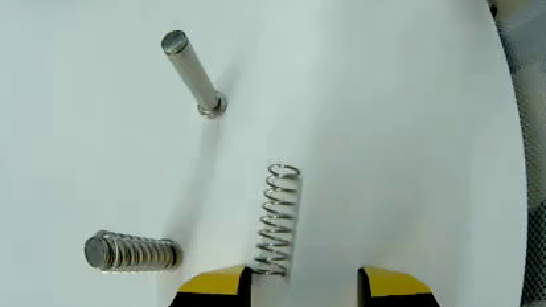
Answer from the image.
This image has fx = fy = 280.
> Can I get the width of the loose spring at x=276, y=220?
Roughly 1.7 cm.
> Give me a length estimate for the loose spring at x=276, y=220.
I'd guess 5.3 cm.
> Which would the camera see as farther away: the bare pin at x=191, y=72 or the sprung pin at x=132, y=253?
The farther one is the bare pin.
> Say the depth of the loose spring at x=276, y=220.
Its depth is about 13.1 cm.
